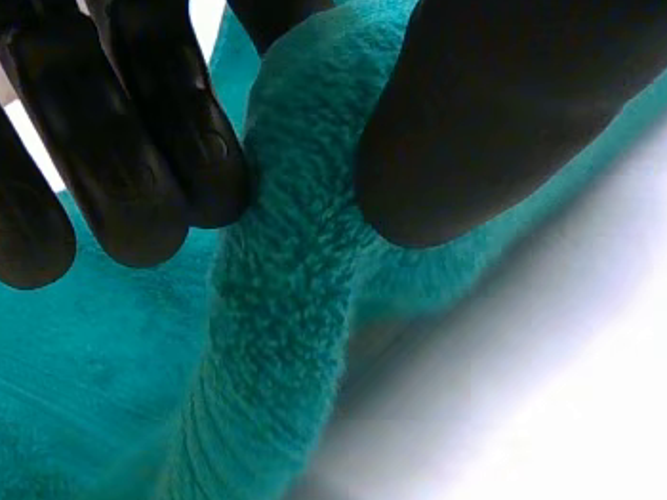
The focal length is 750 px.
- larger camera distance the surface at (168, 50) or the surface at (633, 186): surface at (633, 186)
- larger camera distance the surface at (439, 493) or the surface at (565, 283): surface at (565, 283)
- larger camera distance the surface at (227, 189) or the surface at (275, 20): surface at (275, 20)
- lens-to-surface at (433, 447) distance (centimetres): 21.4
